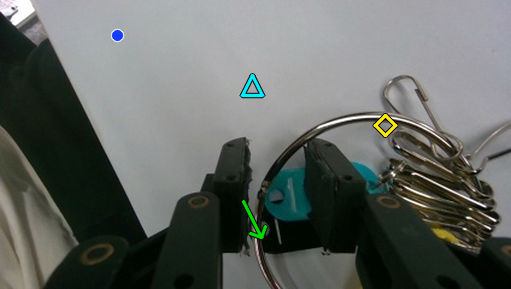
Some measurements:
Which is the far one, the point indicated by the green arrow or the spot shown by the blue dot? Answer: The spot shown by the blue dot.
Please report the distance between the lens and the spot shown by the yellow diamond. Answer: 11.2 centimeters.
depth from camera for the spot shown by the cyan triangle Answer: 12.6 centimeters.
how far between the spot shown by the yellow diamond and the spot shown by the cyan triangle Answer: 6.2 centimeters.
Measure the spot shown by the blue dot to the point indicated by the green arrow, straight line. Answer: 13.1 centimeters.
